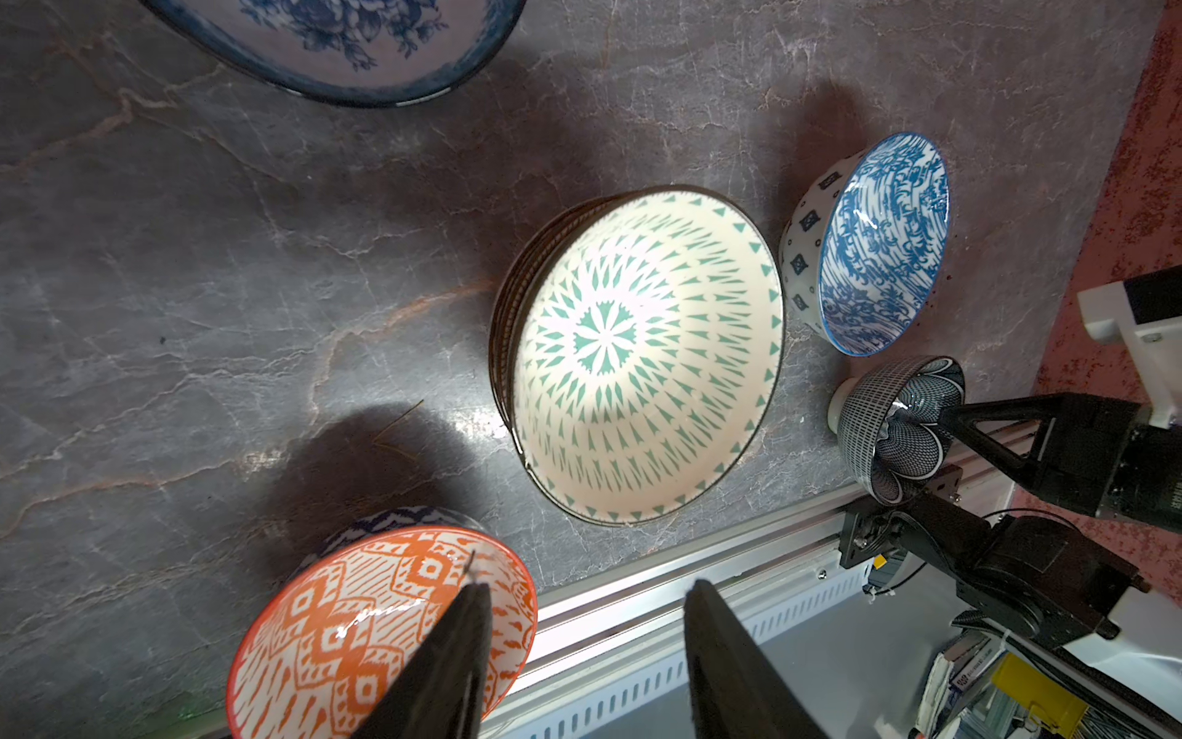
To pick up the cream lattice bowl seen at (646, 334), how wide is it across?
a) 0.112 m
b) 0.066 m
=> a) 0.112 m
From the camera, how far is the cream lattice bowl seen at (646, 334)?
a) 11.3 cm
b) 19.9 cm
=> b) 19.9 cm
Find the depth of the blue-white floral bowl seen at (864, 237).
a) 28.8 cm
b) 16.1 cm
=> a) 28.8 cm
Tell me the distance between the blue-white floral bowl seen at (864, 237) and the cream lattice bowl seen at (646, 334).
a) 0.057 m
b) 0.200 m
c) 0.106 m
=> b) 0.200 m
